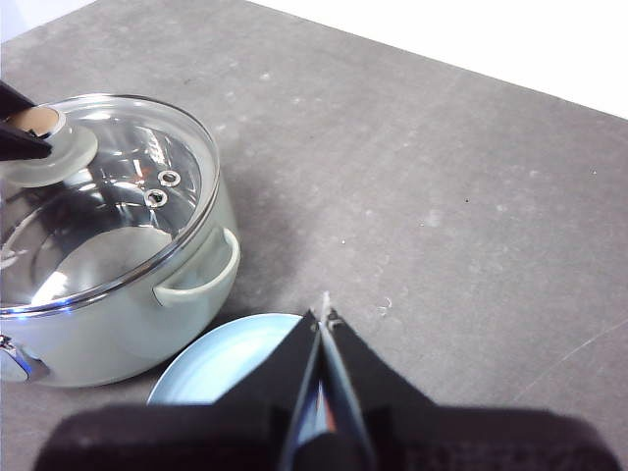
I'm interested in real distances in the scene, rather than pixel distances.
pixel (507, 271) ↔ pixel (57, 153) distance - 425 mm
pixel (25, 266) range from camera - 409 mm
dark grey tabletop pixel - (442, 176)
